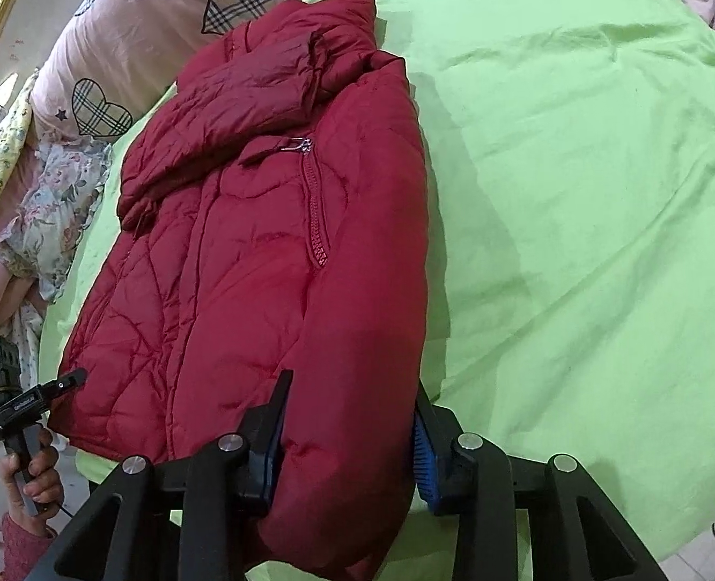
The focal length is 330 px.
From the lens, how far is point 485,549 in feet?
0.144

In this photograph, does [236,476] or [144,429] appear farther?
[144,429]

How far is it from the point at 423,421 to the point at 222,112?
0.350m

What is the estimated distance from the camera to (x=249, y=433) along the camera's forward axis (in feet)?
0.259

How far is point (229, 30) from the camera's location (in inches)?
18.23

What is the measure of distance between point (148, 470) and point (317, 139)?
9.96 inches

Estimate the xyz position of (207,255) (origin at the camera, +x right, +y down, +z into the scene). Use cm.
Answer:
(-13.0, -3.1, 26.7)

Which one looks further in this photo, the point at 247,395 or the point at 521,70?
the point at 521,70

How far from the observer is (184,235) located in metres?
0.314

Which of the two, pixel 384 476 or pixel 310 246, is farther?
pixel 310 246

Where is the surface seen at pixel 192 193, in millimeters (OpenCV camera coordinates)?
(-190, -113, 338)

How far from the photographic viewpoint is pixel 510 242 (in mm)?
168

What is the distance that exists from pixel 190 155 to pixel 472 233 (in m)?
0.310

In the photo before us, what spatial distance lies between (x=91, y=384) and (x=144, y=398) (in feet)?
0.308

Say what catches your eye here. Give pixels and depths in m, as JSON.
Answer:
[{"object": "green sheet", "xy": [579, 195], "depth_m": 0.154}]

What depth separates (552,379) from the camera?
0.424 feet

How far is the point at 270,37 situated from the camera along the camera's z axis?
0.308 metres

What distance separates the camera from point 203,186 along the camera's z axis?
33.4 centimetres
